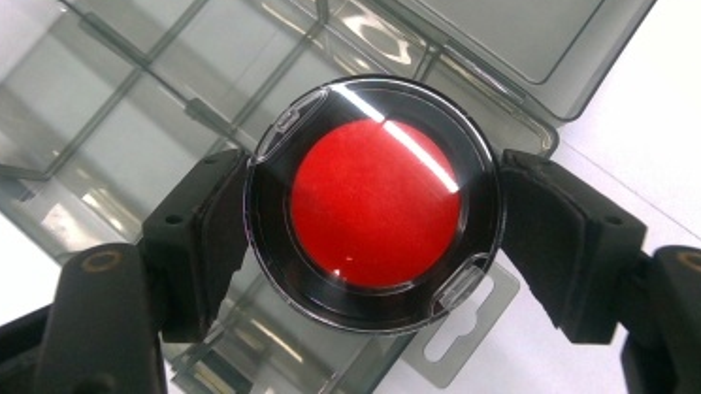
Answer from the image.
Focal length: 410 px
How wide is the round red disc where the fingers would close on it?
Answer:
3.5 cm
